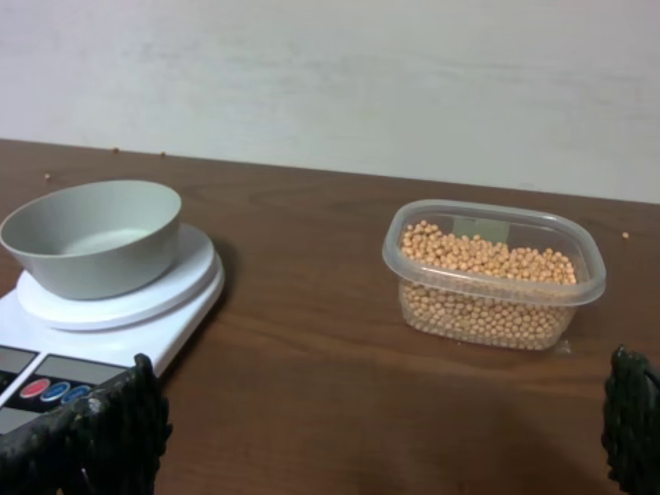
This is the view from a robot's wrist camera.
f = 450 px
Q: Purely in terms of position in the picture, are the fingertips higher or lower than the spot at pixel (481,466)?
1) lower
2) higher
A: 2)
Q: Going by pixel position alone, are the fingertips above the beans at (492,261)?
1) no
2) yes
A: 1)
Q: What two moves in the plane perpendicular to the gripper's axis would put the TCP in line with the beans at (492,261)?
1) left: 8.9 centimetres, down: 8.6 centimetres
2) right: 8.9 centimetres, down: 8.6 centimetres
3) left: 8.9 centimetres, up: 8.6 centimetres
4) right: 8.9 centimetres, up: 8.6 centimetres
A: 2)
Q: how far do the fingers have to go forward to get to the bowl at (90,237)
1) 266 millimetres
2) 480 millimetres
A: 1)
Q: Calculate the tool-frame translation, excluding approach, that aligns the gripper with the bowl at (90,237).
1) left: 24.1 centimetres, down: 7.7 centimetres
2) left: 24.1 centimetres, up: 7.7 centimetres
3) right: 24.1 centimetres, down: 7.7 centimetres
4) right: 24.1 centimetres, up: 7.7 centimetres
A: 1)
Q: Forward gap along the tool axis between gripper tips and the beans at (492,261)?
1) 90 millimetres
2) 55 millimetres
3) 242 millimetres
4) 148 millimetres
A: 3)
